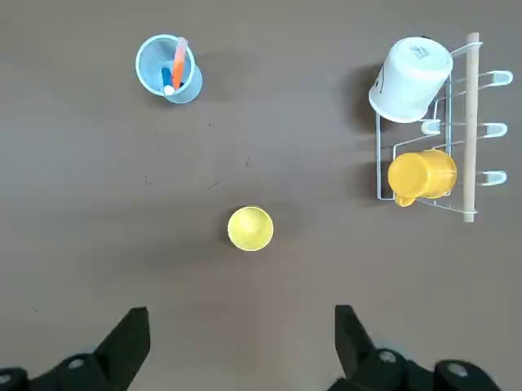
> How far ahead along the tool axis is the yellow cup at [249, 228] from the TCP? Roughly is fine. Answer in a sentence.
Measured along the approach axis, the fingertips are short of the yellow cup at [249, 228] by 0.43m.
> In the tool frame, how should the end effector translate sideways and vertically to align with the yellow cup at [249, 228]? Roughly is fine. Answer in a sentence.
The alignment correction needed for the yellow cup at [249, 228] in the gripper's frame is 0.02m to the left and 0.06m down.
